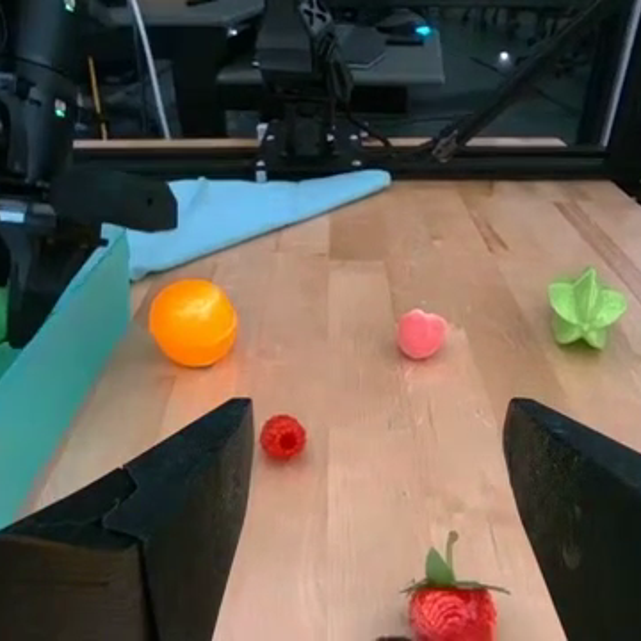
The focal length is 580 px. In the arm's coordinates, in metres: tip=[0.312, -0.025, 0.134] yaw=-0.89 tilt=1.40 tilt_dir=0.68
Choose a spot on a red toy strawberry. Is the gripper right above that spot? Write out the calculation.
Red toy strawberry: pixel (451, 604)
Spot straight below the gripper: below the picture
Offset right in the picture ~ 0.033 m
Offset up in the picture ~ 0.044 m
Picture right, in the arm's axes = (cos(yaw), sin(yaw)) = (cos(-0.89), sin(-0.89)) = (0.629, -0.777)
Picture up, in the arm's axes = (-sin(yaw), cos(yaw)) = (0.777, 0.629)
Move = offset right * picture right + offset up * picture up = 0.033 * (0.629, -0.777) + 0.044 * (0.777, 0.629) = (0.055, 0.002) m
New position = tip + move = (0.312, -0.025) + (0.055, 0.002) = (0.367, -0.023) m
Length of the move = sqrt(0.055**2 + 0.002**2) = 0.055 m
Lined up (within 0.02 m)? 0.055 >= 0.02, so no
